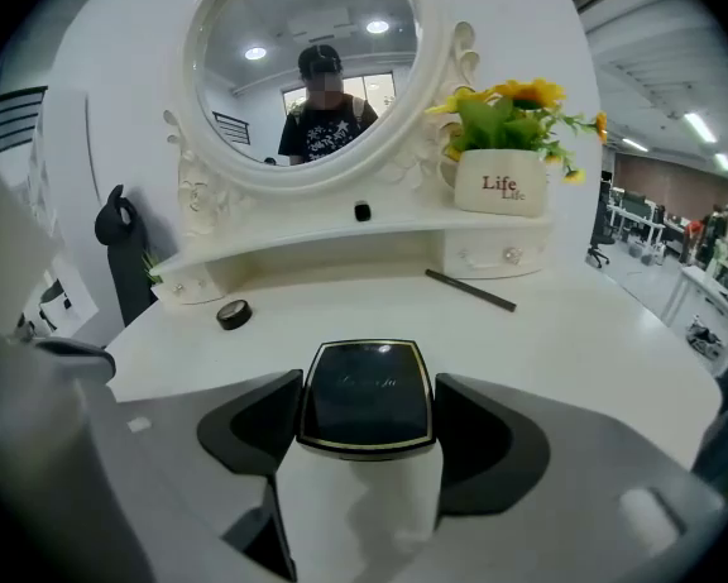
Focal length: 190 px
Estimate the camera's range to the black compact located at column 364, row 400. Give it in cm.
9.8 cm
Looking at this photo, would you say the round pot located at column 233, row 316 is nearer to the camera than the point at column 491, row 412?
nope
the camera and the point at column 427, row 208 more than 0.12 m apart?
yep
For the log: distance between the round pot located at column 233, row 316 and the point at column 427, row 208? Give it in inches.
12.6 in
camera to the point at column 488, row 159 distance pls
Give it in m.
0.165 m
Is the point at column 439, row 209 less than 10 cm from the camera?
nope
